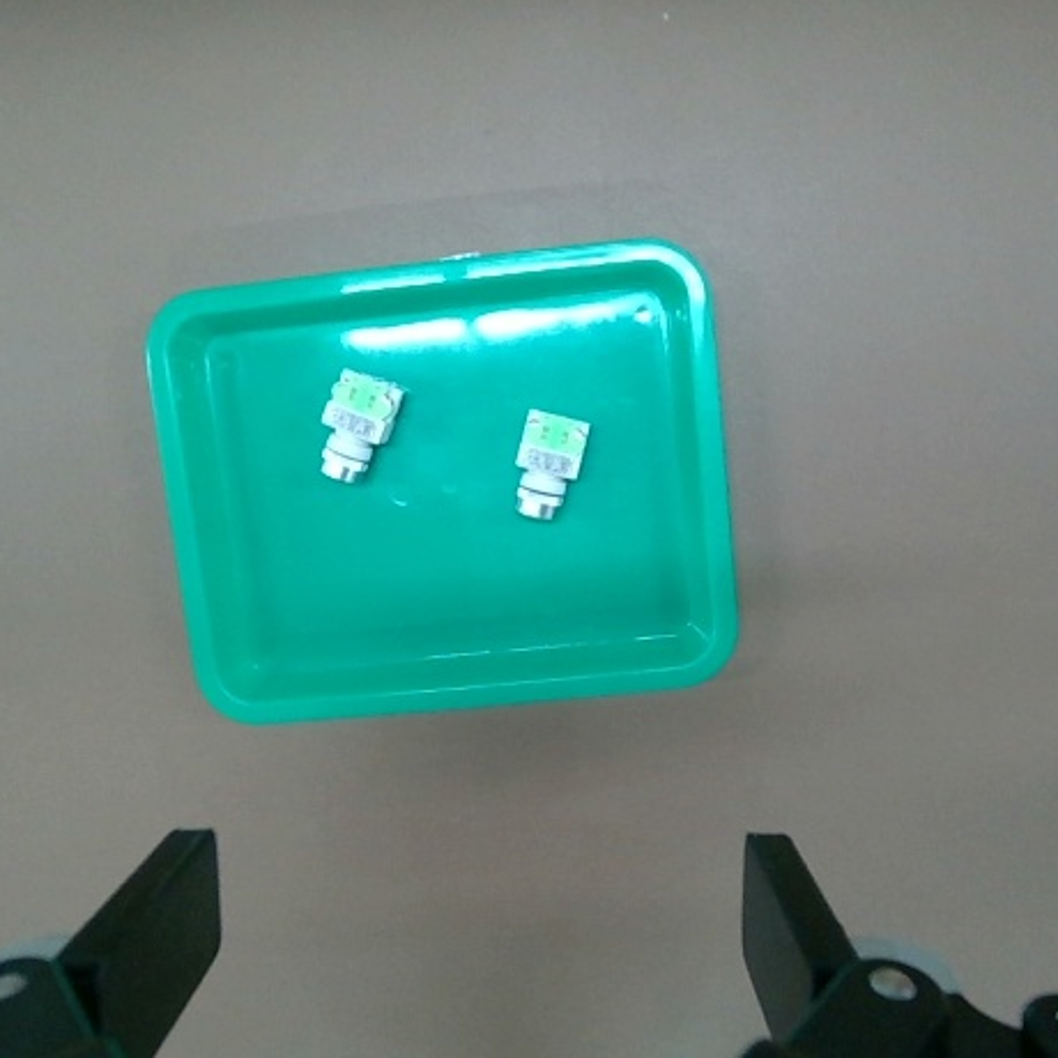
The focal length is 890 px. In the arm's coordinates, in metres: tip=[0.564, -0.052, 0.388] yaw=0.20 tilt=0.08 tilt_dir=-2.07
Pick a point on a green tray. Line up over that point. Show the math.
Green tray: pixel (392, 592)
Spot straight below the gripper: (556, 523)
Offset right in the image ≈ -0.105 m
Offset up in the image ≈ -0.043 m
Image right, in the arm's axes = (cos(yaw), sin(yaw)) = (cos(0.20), sin(0.20)) = (0.980, 0.199)
Image up, in the arm's axes = (-sin(yaw), cos(yaw)) = (-0.199, 0.980)
Move = offset right × image right + offset up × image up = -0.105 × (0.980, 0.199) + (-0.043) × (-0.199, 0.980) = (-0.094, -0.063) m
New position = tip + move = (0.564, -0.052) + (-0.094, -0.063) = (0.470, -0.115) m
Length of the move = √((-0.094)² + (-0.063)²) = 0.113 m
Lined up before the move (within 0.02 m)? 0.113 ≥ 0.02, so no
